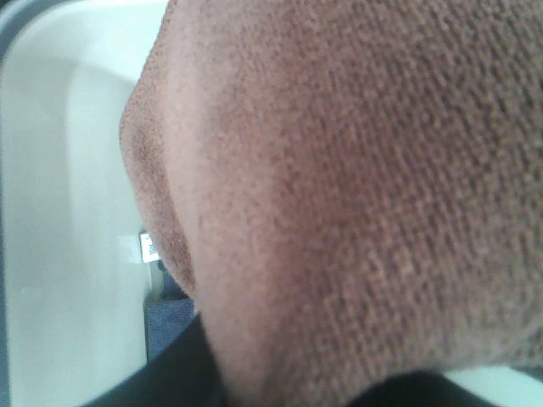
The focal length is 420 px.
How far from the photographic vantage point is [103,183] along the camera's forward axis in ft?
0.978

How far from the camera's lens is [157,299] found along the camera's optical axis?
13.66 inches

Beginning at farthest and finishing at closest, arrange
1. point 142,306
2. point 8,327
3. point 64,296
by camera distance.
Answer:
1. point 142,306
2. point 64,296
3. point 8,327

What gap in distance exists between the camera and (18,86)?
0.217 meters

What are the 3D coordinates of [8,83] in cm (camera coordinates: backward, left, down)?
(-21.0, 12.9, -5.2)

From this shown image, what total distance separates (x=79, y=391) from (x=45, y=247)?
92 millimetres

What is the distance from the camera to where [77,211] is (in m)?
0.268

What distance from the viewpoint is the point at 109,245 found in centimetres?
30.4

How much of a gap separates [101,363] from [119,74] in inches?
7.45

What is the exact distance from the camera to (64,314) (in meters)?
0.249

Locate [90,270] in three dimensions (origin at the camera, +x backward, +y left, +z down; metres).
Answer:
(-0.279, 0.118, 0.053)

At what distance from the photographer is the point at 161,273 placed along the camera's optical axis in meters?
0.354

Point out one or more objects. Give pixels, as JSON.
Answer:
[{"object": "reddish-brown folded towel", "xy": [355, 186]}]

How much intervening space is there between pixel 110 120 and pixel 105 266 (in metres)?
0.100

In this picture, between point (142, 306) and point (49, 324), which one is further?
point (142, 306)

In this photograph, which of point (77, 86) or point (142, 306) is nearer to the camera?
point (77, 86)

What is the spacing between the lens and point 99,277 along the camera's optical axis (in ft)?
0.946
